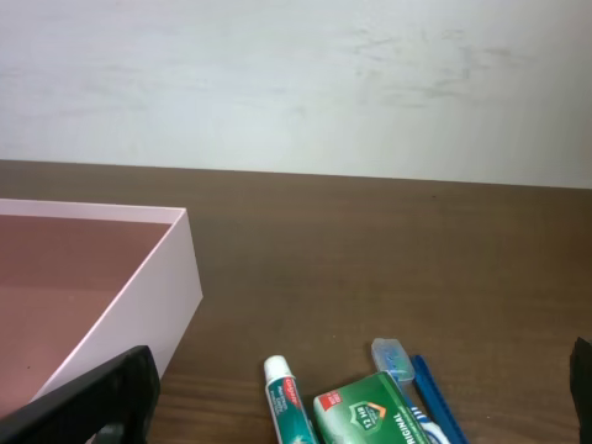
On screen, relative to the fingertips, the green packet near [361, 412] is lower.
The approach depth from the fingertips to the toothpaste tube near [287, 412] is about 10.4 centimeters.
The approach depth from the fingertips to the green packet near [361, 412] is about 9.9 centimeters.
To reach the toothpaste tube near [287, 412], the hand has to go left.
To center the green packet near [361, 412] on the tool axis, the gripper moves 0.7 centimeters to the right and 13.4 centimeters down.
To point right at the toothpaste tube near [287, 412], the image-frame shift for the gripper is down.
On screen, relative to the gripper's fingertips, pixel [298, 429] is lower.
